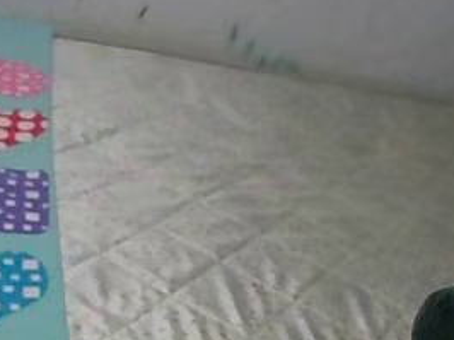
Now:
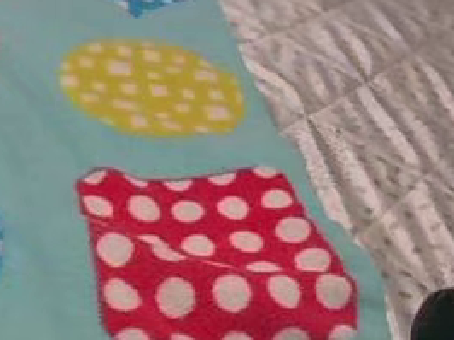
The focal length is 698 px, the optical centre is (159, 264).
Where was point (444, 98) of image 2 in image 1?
out of view
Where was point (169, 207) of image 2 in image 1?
out of view
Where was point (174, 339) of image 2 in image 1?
out of view
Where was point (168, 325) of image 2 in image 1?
out of view
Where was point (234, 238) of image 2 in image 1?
out of view
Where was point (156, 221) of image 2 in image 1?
out of view
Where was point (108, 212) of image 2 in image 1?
out of view
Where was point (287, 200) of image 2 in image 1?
out of view
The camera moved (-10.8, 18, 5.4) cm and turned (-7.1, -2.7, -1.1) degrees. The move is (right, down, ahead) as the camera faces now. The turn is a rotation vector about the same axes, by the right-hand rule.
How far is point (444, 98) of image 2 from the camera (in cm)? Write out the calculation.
Match in image 1: out of view, so can't triangulate
Estimated depth ≈ 56.9 cm
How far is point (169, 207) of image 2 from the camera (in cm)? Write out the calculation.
Match in image 1: out of view, so can't triangulate
Estimated depth ≈ 39.2 cm
